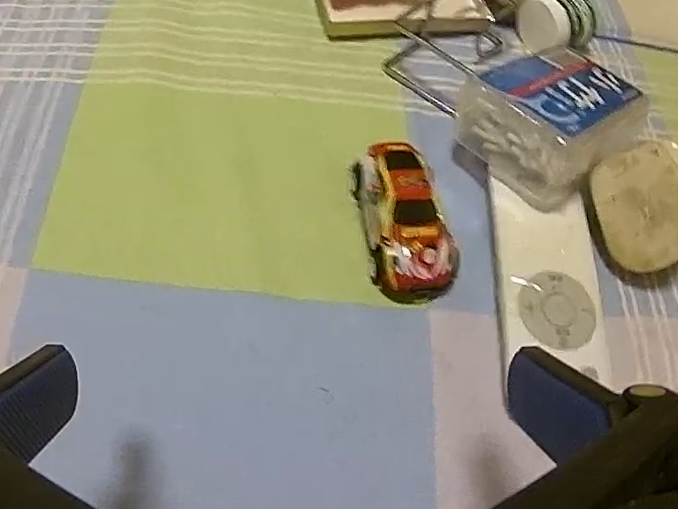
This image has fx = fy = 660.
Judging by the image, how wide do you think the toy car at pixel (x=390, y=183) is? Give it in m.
0.029 m.

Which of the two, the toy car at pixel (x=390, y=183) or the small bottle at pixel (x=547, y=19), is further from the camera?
The small bottle.

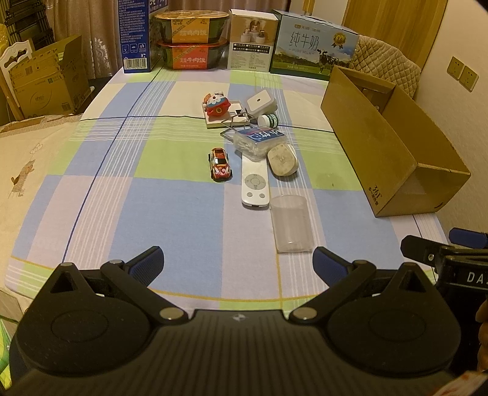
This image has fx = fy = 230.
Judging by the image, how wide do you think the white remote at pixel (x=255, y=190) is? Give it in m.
0.040 m.

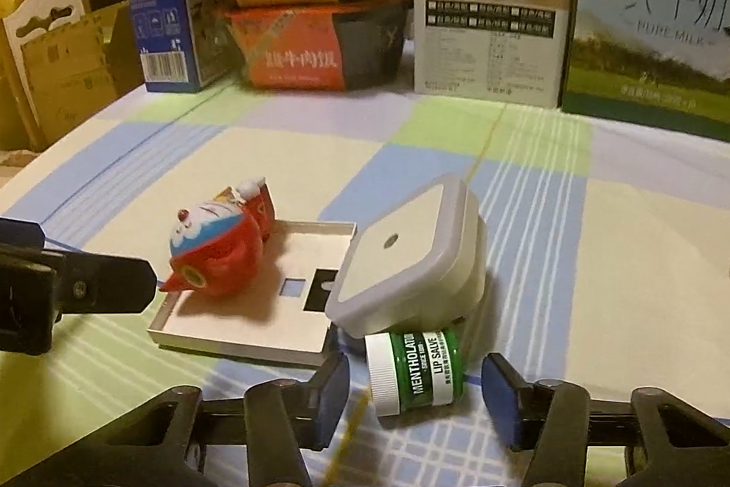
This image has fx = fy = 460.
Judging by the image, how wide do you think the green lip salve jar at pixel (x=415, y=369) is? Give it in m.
0.033 m.

